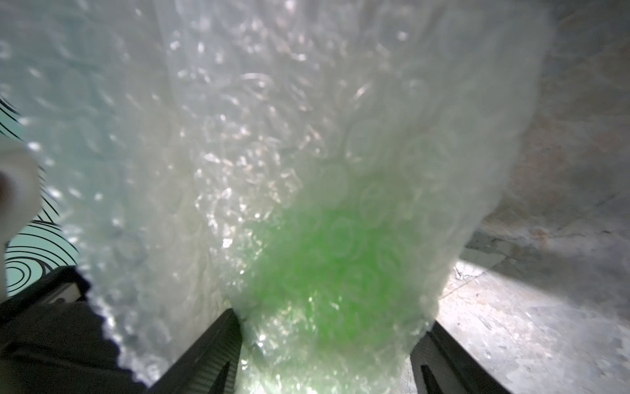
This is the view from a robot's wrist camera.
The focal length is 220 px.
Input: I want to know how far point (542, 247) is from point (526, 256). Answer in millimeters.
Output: 6 mm
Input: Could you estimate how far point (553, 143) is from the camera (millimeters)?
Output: 78 mm
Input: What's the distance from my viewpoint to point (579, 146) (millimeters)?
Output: 74 mm
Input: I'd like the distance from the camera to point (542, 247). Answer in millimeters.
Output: 86 mm
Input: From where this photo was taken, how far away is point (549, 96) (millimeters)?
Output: 76 mm
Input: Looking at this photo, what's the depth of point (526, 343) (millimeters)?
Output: 97 mm
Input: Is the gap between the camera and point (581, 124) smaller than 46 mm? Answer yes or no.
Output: no
